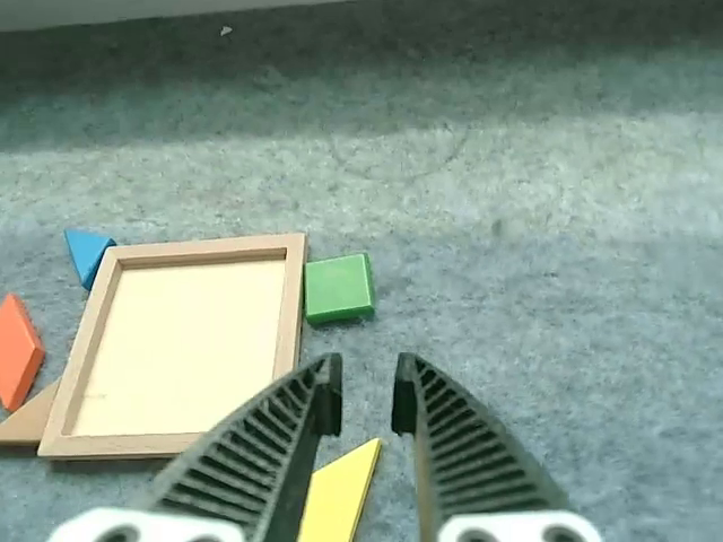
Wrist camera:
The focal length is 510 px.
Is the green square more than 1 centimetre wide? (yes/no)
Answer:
yes
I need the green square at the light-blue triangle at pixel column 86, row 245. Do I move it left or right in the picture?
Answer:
left
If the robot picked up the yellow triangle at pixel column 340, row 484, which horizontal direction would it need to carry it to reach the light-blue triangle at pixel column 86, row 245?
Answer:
left
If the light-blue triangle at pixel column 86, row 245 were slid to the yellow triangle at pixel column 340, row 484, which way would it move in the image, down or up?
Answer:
down
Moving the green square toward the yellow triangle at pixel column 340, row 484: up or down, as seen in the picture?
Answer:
down
